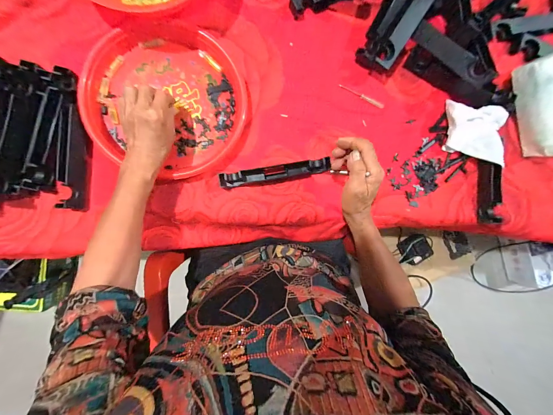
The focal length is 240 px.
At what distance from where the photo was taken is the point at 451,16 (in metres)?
0.452

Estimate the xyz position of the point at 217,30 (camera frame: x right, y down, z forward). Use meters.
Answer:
(-0.102, -0.309, 0.419)

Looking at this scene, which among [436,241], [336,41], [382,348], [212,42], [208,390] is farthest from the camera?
[436,241]

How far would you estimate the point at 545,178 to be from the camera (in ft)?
1.583

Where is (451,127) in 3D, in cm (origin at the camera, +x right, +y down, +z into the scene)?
(32.2, -14.8, 44.1)

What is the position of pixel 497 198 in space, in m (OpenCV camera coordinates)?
(0.413, -0.016, 0.448)

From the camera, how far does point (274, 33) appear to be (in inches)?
17.32

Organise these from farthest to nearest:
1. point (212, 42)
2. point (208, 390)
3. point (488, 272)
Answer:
point (488, 272)
point (212, 42)
point (208, 390)

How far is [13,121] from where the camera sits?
35.2cm

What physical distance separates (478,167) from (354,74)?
0.299m

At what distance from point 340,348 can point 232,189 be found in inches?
11.70

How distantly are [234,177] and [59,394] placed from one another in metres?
0.318

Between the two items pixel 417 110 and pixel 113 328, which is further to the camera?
pixel 417 110

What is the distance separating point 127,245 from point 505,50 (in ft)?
2.524

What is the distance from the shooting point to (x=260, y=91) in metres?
0.435

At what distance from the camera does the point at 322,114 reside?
1.479ft

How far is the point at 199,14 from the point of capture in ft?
1.341

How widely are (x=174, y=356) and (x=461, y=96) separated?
0.575 meters

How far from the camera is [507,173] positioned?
19.53 inches

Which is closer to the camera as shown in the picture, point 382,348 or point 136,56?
point 382,348

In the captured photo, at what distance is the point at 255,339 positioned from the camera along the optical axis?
234 millimetres

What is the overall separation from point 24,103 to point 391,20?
1.961ft

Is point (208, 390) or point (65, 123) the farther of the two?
point (65, 123)
